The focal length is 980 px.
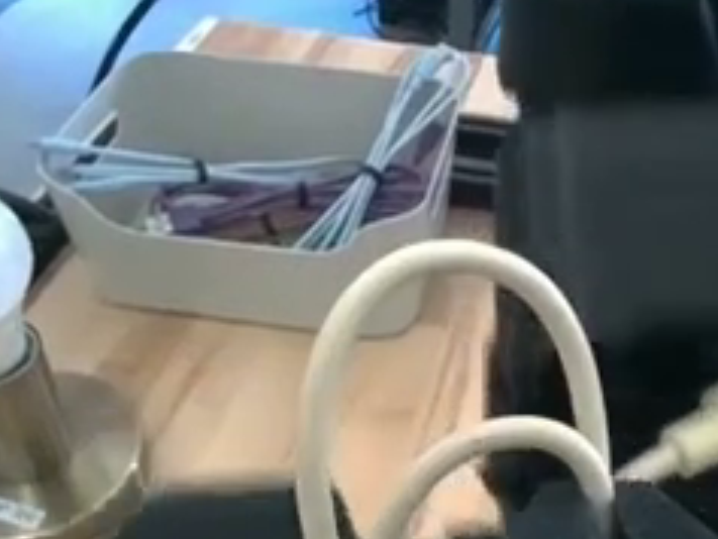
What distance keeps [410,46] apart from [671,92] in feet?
1.981

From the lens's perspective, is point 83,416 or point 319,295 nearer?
point 83,416

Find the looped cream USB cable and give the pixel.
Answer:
[449, 401]

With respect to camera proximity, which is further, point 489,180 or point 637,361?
point 489,180

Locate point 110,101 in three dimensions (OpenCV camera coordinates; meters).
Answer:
(-0.133, -0.091, 0.580)

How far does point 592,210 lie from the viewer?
0.124 m

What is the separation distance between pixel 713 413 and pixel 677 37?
0.219ft

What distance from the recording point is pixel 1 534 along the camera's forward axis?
0.417 meters

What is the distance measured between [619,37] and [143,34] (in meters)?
2.623

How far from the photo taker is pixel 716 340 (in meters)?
0.121

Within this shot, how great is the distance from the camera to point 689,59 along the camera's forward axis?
0.557ft

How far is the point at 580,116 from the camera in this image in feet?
0.428

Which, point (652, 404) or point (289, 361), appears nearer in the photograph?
point (652, 404)

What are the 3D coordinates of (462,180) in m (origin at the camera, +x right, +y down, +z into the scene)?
(0.064, -0.053, 0.599)

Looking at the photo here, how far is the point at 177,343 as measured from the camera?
52.1 cm

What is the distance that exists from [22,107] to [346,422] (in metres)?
2.148

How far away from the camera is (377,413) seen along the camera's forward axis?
1.561 feet

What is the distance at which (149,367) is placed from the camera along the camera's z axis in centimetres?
50.9
